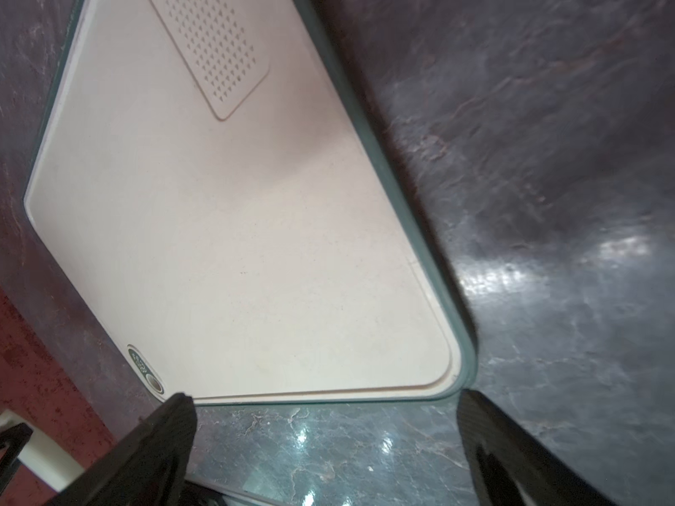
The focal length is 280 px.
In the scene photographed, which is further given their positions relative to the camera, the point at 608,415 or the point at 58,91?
the point at 58,91

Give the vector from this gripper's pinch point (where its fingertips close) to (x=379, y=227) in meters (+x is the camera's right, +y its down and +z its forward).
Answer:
(0.024, -0.061, 0.038)

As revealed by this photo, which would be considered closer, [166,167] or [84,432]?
[166,167]

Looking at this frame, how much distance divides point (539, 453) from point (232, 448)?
0.38 metres

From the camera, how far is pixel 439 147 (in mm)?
117

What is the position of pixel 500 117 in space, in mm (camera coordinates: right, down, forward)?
(58, -46, 105)

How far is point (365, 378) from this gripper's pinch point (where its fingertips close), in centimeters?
9.1

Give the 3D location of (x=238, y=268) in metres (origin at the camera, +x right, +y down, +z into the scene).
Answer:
(-0.067, 0.010, 0.187)

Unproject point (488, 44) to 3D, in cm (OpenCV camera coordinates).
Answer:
(5.1, -6.6, 9.8)

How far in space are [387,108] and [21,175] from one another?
43.1 centimetres

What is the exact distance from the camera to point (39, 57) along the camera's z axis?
20.5 centimetres

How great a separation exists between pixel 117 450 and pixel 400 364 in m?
0.13

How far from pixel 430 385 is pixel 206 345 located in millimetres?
192

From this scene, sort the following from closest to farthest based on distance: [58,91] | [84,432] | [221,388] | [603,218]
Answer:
[603,218] → [58,91] → [221,388] → [84,432]

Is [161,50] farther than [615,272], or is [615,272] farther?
[161,50]

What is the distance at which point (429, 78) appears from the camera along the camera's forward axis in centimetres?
10.8

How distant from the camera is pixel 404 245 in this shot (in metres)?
0.13

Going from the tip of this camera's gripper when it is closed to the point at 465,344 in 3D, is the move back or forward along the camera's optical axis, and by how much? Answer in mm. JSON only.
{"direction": "forward", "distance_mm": 43}

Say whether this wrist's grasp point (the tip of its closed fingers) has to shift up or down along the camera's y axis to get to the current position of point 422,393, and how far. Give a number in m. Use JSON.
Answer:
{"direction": "down", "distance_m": 0.023}

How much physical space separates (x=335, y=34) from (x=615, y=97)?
3.81 inches

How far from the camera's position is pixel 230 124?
0.14m

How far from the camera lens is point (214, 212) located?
0.18 metres

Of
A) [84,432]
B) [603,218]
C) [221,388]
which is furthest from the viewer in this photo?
[84,432]

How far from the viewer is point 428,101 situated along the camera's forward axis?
111 millimetres

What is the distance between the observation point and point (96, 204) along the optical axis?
236mm

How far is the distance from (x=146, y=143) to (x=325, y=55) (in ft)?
0.45

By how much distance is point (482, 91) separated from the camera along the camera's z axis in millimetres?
104
